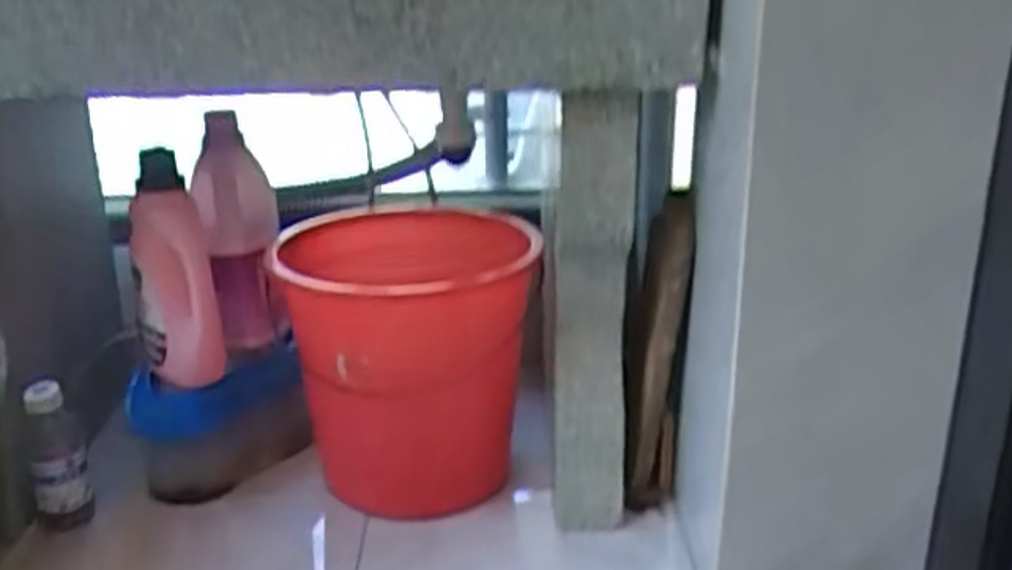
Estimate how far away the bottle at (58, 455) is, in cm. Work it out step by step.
Edges: (47, 379), (67, 530)
True size ≈ 19.2 cm
Apparent size = √((67 − 47)² + (530 − 379)²) = 152 px
Focal length ≈ 980 px
Depth = focal length × true size ÷ apparent size = 980 × 19.2 ÷ 152 = 123.8 cm
